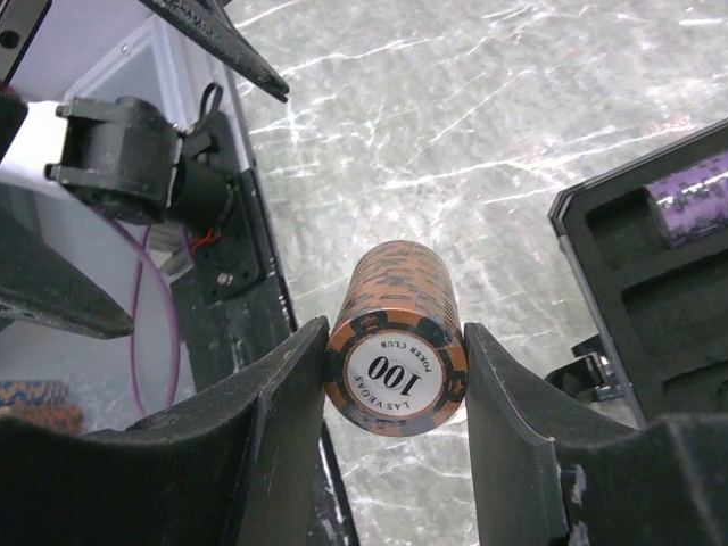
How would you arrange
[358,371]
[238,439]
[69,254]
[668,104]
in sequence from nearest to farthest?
[238,439] → [358,371] → [668,104] → [69,254]

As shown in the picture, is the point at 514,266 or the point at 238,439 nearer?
the point at 238,439

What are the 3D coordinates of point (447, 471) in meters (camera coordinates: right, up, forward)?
(0.060, -0.142, 0.350)

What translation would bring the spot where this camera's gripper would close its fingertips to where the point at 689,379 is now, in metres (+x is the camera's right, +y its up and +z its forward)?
(0.163, -0.039, 0.095)

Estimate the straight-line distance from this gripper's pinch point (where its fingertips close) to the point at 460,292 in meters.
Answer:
0.23

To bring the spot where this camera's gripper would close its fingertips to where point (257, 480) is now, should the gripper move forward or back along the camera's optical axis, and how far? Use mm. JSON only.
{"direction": "back", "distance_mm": 67}

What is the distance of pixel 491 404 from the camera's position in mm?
91

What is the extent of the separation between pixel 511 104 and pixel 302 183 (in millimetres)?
200

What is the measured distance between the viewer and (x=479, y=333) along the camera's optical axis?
128mm

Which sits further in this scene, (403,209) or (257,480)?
(403,209)

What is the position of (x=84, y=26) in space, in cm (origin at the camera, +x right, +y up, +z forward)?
(-33.4, 29.6, 62.3)

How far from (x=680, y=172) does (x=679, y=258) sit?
1.84 inches

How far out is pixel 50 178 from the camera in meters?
0.37

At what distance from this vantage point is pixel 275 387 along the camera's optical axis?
3.74 inches

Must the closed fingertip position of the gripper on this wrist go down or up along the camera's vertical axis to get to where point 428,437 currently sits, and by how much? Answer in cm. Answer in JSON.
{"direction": "down", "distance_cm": 10.3}

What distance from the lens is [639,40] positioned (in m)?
0.33

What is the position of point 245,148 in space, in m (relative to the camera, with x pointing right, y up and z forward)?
(-0.117, 0.124, 0.505)

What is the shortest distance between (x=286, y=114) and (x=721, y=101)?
0.37 metres

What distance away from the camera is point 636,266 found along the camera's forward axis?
26.2 cm

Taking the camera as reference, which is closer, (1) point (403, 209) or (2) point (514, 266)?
(2) point (514, 266)

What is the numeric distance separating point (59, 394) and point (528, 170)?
54.3 cm

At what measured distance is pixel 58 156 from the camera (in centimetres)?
37.0

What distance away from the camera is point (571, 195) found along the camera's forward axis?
28.8 centimetres

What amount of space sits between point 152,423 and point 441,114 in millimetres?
373

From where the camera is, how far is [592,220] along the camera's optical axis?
28.9cm

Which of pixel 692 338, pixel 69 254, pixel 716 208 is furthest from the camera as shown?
pixel 69 254

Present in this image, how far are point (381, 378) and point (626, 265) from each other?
0.21m
